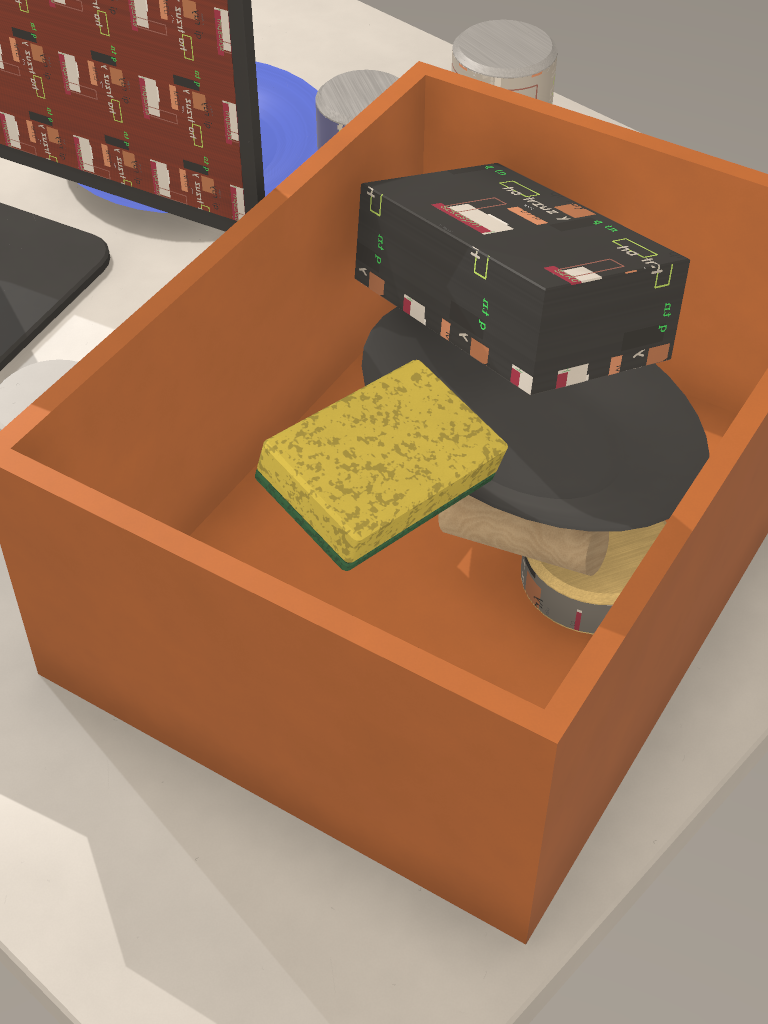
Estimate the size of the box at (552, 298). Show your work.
Physical size ≈ 20.2 cm
Endpoints: (360, 202), (670, 357)
Size in the image = √((670 − 360)² + (357 − 202)²) = 347 px
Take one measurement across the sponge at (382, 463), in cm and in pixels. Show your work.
Physical size ≈ 7.4 cm
Endpoints: (341, 399), (421, 524)
Size in the image = √((421 − 341)² + (524 − 399)²) = 148 px
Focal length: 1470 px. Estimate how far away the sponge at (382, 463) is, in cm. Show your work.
Distance = focal length × physical size / size in the image = 1470 × 7.4 / 148 = 73.5 cm
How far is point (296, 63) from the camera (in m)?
1.222
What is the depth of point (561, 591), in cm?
79.5
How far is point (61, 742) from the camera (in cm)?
77.0
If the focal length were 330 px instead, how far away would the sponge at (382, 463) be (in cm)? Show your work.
Distance = focal length × physical size / size in the image = 330 × 7.4 / 148 = 16.5 cm
